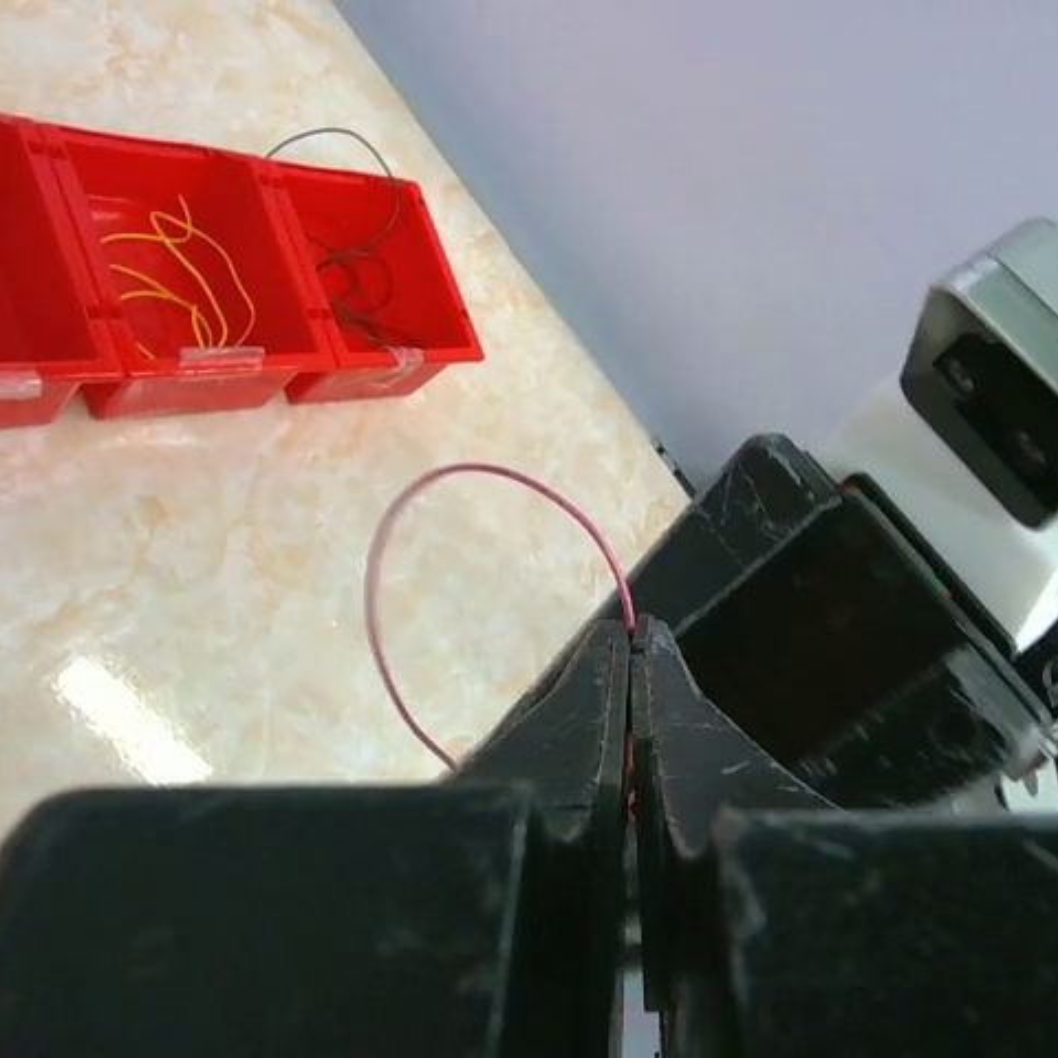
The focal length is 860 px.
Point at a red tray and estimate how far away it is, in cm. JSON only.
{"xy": [117, 177], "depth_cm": 51.1}
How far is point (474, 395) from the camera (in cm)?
69.8
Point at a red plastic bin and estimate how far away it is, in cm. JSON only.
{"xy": [9, 331], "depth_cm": 45.5}
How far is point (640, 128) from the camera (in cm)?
75.5
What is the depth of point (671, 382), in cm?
88.2
